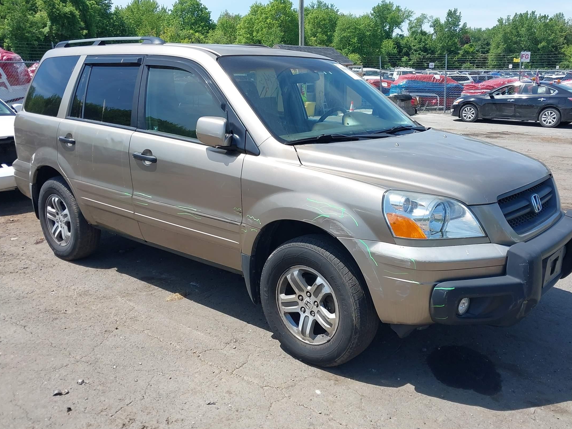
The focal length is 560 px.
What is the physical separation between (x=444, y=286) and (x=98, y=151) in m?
3.16

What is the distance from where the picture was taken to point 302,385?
11.3ft

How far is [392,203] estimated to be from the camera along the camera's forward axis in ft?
10.3

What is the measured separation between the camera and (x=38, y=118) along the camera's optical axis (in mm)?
5558

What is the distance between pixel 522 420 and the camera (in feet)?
10.0

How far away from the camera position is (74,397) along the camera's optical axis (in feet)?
11.0

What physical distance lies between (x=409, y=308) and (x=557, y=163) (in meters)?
9.28

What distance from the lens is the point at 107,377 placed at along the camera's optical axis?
3.56 m

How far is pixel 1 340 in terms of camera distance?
13.4 feet

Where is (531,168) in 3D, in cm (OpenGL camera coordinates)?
(167, 31, -378)

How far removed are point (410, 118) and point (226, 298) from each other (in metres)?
2.28

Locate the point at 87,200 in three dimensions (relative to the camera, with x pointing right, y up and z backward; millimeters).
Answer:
(-1775, 122, -5103)

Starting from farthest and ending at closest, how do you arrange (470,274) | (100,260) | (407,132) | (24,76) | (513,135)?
(24,76) → (513,135) → (100,260) → (407,132) → (470,274)

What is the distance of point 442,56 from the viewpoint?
244 ft

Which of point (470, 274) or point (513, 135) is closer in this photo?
point (470, 274)

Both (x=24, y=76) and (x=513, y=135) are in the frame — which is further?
(x=24, y=76)

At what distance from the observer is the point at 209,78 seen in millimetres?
4060

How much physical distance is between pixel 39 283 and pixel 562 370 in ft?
14.2

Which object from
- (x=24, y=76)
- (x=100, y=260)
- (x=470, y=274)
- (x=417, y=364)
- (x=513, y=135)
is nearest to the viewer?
(x=470, y=274)

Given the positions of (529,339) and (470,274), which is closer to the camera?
(470,274)

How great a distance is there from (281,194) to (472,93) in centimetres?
2370

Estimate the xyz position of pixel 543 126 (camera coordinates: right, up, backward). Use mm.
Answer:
(8585, 2934, -18506)

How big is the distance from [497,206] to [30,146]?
4548mm
